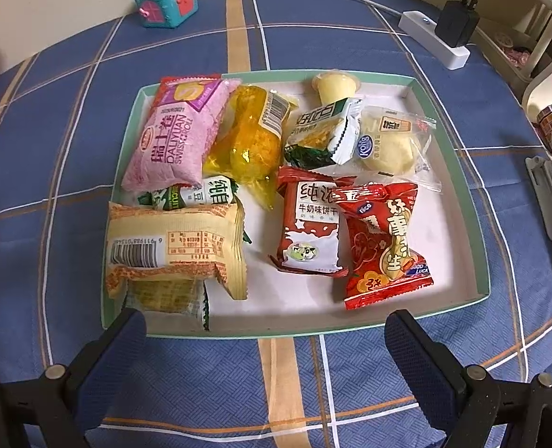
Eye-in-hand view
- sensor-to-spot at pixel (96, 115) distance (centimetres): 27.1
- the spot at pixel (224, 250) / the spot at pixel (30, 187) distance (centimetres): 26.4
- camera proximity the yellow barcoded pack @ (173, 252) vs the spot at pixel (354, 319): yellow barcoded pack @ (173, 252)
- camera range to the red milk-biscuit pack (centimetres): 19.5
- which farther the green-rimmed tray @ (461, 195) or the spot at pixel (376, 286): green-rimmed tray @ (461, 195)
